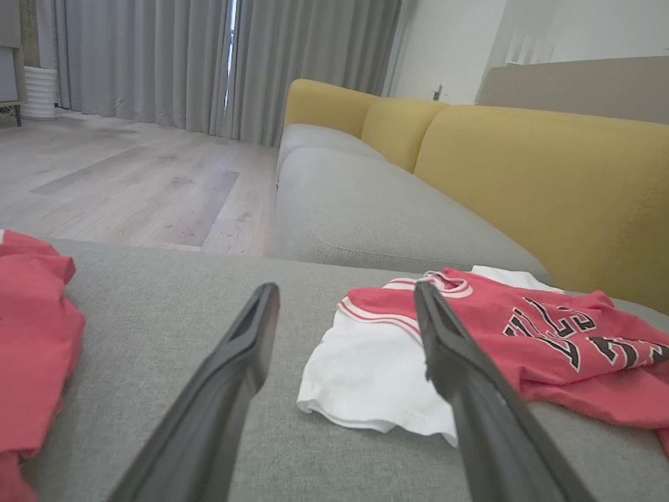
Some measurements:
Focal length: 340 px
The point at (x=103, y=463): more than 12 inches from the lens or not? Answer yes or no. no
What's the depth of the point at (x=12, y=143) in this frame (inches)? ~73.2 inches
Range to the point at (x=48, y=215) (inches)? ~46.9 inches
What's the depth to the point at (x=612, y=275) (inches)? ~26.2 inches
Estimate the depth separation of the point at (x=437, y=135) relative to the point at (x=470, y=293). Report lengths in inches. ~43.2 inches
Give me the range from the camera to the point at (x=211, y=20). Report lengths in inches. ~118.8 inches
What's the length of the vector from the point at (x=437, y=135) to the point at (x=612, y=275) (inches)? ~38.1 inches
